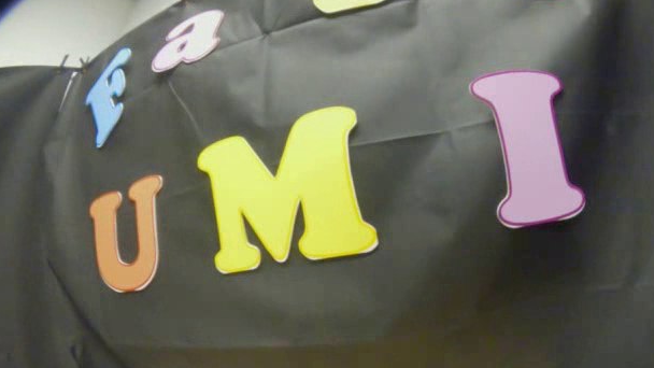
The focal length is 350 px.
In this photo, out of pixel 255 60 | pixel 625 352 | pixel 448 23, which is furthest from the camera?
pixel 255 60

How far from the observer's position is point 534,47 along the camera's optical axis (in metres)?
0.540

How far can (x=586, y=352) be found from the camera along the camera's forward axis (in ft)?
1.373

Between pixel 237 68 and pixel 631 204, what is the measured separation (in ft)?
2.878

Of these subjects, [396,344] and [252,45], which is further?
[252,45]

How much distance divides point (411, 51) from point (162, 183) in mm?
622

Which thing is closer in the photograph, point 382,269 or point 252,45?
point 382,269

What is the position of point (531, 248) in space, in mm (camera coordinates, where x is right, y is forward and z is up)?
(335, 484, -107)

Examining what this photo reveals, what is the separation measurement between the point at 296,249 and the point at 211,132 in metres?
0.364

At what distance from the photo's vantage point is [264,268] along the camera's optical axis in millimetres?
638

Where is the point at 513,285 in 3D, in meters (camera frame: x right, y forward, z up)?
(0.309, 0.486, -0.183)

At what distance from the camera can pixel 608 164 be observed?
45.7 centimetres

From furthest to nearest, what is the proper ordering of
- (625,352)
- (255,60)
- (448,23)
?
(255,60) → (448,23) → (625,352)

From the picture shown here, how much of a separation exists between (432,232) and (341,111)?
0.312 metres

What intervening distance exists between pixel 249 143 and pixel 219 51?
0.332 meters

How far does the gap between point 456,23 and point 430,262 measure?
1.831ft

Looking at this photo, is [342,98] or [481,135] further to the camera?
[342,98]

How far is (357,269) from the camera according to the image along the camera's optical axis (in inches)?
22.68

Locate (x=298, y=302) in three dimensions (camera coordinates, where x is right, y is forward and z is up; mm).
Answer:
(-59, 595, -240)

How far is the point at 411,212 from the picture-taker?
0.566 m

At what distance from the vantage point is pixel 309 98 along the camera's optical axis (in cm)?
68.4

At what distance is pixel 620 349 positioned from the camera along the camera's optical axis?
0.389m

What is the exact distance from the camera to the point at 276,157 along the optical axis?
677mm
